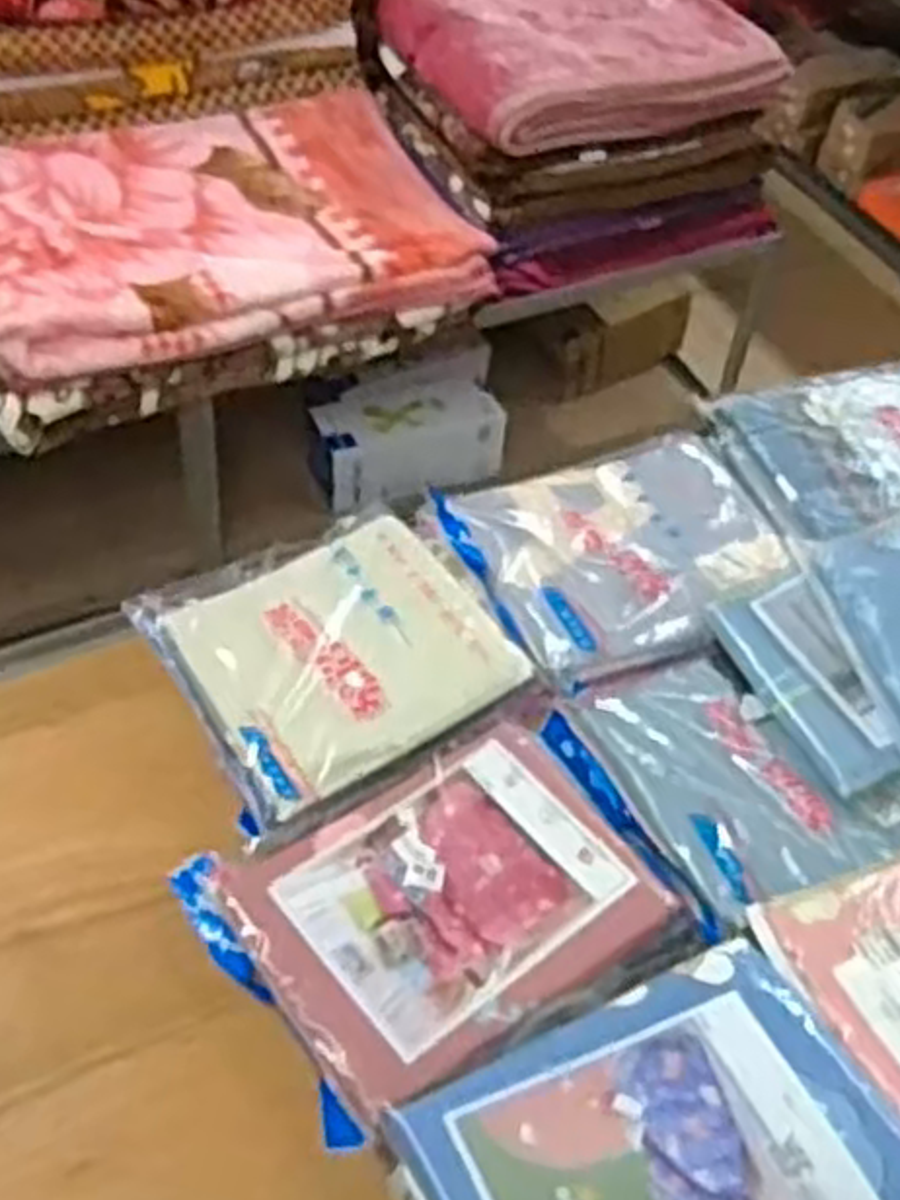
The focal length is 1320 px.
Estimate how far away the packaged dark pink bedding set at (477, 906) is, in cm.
119.8
